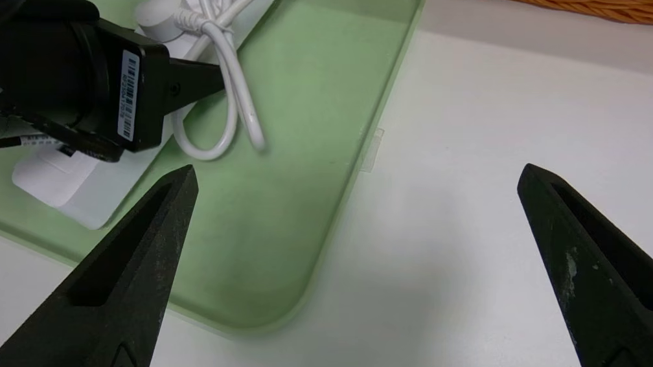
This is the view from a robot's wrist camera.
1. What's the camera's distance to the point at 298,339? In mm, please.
206 mm
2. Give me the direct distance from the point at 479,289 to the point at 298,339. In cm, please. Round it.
9 cm
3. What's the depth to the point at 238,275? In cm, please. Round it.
22 cm
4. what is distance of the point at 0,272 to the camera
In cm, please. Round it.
24 cm
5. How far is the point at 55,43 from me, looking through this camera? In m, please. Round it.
0.18 m
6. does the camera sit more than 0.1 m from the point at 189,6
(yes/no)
yes
